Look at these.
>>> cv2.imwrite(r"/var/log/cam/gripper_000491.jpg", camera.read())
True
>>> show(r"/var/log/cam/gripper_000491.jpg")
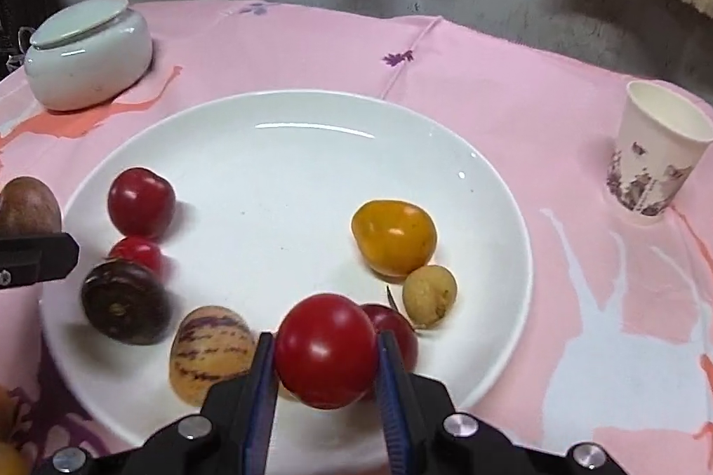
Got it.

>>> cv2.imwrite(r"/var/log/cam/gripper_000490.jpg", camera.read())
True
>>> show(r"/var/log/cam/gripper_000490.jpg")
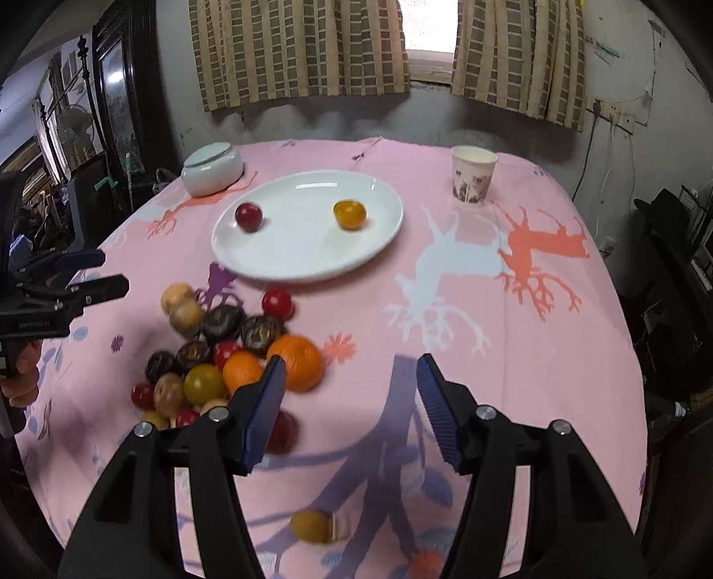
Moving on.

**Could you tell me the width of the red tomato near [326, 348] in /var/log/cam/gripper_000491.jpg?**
1.0 in

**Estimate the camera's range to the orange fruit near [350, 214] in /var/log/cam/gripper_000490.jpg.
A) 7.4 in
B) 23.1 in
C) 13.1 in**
C) 13.1 in

